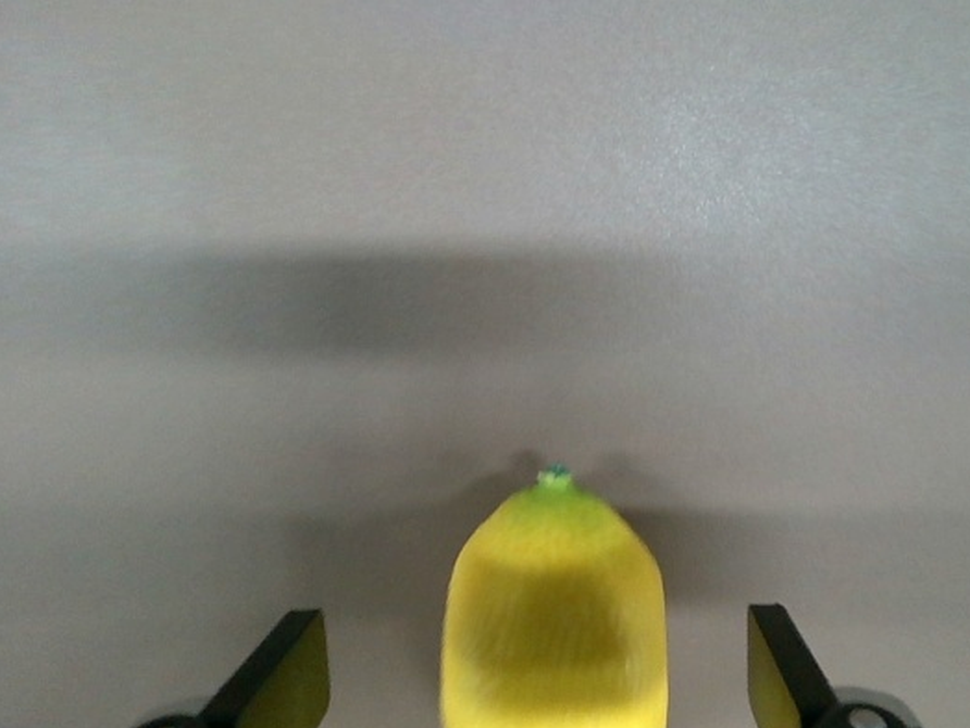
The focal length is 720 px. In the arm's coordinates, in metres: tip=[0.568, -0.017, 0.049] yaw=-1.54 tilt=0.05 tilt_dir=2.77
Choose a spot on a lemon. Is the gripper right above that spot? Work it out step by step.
Lemon: at (554, 651)
Spot straight below the gripper: (538, 615)
Error right in the image ≈ 0.004 m
Error up in the image ≈ -0.003 m
Image right, in the arm's axes = (cos(yaw), sin(yaw)) = (cos(-1.54), sin(-1.54)) = (0.031, -1.000)
Image up, in the arm's axes = (-sin(yaw), cos(yaw)) = (1.000, 0.031)
Move = error right * image right + error up * image up = 0.004 * (0.031, -1.000) + (-0.003) * (1.000, 0.031) = (-0.003, -0.004) m
Goal = tip + move = (0.568, -0.017) + (-0.003, -0.004) = (0.565, -0.021) m
Distance to move = sqrt((-0.003)^2 + (-0.004)^2) = 0.005 m
Lined up (within 0.02 m)? 0.005 < 0.02, so yes
